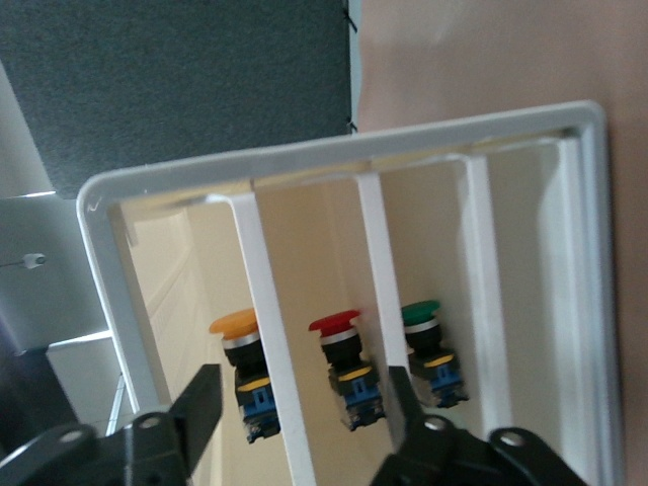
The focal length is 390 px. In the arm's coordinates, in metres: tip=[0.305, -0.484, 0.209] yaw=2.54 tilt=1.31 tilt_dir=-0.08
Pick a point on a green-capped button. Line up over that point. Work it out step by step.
Green-capped button: at (429, 349)
Where the gripper would land: right of the picture
Offset right in the picture ≈ -0.073 m
Offset up in the picture ≈ -0.093 m
Picture right, in the arm's axes = (cos(yaw), sin(yaw)) = (cos(2.54), sin(2.54)) = (-0.824, 0.566)
Picture up, in the arm's axes = (-sin(yaw), cos(yaw)) = (-0.566, -0.824)
Move = offset right × picture right + offset up × picture up = -0.073 × (-0.824, 0.566) + (-0.093) × (-0.566, -0.824) = (0.113, 0.035) m
Goal = tip + move = (0.305, -0.484) + (0.113, 0.035) = (0.418, -0.449) m
Length of the move = √(0.113² + 0.035²) = 0.118 m
Lined up before moving (within 0.02 m)? 0.118 ≥ 0.02, so no
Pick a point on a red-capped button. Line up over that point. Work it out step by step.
Red-capped button: at (344, 365)
Where the gripper would land: right of the picture
Offset right in the picture ≈ -0.073 m
Offset up in the picture ≈ -0.083 m
Picture right, in the arm's axes = (cos(yaw), sin(yaw)) = (cos(2.54), sin(2.54)) = (-0.824, 0.566)
Picture up, in the arm's axes = (-sin(yaw), cos(yaw)) = (-0.566, -0.824)
Move = offset right × picture right + offset up × picture up = -0.073 × (-0.824, 0.566) + (-0.083) × (-0.566, -0.824) = (0.107, 0.027) m
Goal = tip + move = (0.305, -0.484) + (0.107, 0.027) = (0.412, -0.457) m
Length of the move = √(0.107² + 0.027²) = 0.110 m
Lined up before moving (within 0.02 m)? 0.110 ≥ 0.02, so no
